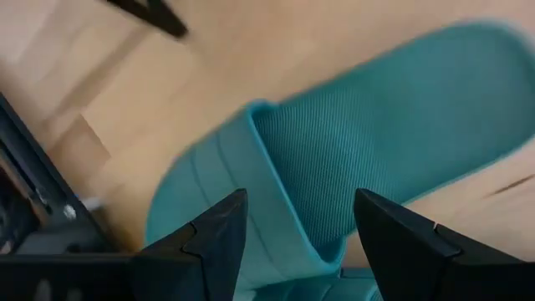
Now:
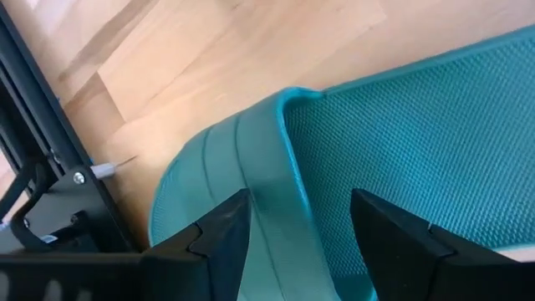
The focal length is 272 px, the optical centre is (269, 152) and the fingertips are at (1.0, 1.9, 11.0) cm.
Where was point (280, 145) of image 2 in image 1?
[256, 147]
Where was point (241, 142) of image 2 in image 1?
[225, 151]
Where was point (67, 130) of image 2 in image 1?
[51, 172]
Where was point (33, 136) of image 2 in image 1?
[15, 181]
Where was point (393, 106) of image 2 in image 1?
[336, 107]
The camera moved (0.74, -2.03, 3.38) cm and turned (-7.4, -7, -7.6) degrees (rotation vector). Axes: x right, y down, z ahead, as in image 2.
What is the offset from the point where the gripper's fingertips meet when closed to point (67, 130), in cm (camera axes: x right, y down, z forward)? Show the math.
Same point in image 1: (51, 172)
Lens distortion: small
Without the rotation = (51, 172) rotated by (7.4, 7, 7.6) degrees = (101, 112)
Disparity in x = 101 - 67 = 34 px
Pixels from centre = 101 - 269 = -168 px
Depth = (focal length · move right - pixels from centre · move ahead) / disparity = (272 · 0.74 - (-168) · 3.38) / 34 = (201.28 - (-567.84)) / 34 = 769.12 / 34 = 22.6 cm
Right of the camera ≈ -17.1 cm
Down from the camera ≈ -1.9 cm
Offset = (right, down, depth) - fingertips = (-17.1, -1.9, 22.6) - (1.0, 1.9, 11.0) = (-18.1, -3.8, 11.6) cm
Would closing now pinch that exact spot? no
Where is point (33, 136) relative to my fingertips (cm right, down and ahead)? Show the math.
Same point in image 1: (15, 181)
Lens distortion: small
Without the rotation = (15, 181) rotated by (7.4, 7, 7.6) degrees = (71, 116)
Disparity in x = 71 - 33 = 38 px
Pixels from centre = 71 - 269 = -198 px
Depth = (focal length · move right - pixels from centre · move ahead) / disparity = (272 · 0.74 - (-198) · 3.38) / 38 = (201.28 - (-669.24)) / 38 = 870.52 / 38 = 22.9 cm
Right of the camera ≈ -20.3 cm
Down from the camera ≈ -1.4 cm
Offset = (right, down, depth) - fingertips = (-20.3, -1.4, 22.9) - (1.0, 1.9, 11.0) = (-21.3, -3.3, 11.9) cm
Would closing now pinch that exact spot? no
